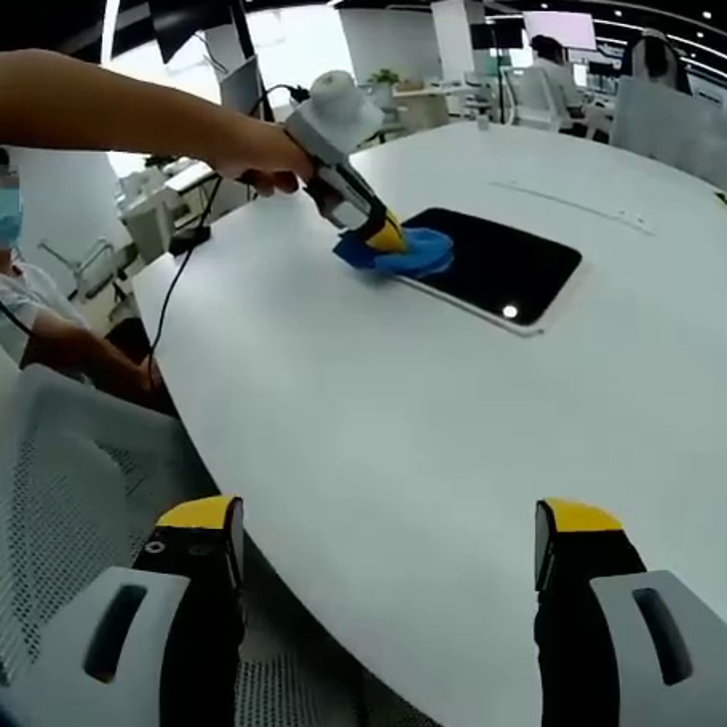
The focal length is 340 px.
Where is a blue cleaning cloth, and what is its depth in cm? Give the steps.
Position in the image: (429, 248)
Endpoints: (334, 253), (452, 253)
Apparent span = 452 - 334 = 118 px
Real span ≈ 12.7 cm
Depth = focal length * real span / apparent span = 340 * 12.7 / 118 = 36.6 cm
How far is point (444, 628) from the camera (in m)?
0.131
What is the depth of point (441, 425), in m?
0.222
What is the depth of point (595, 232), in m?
0.352
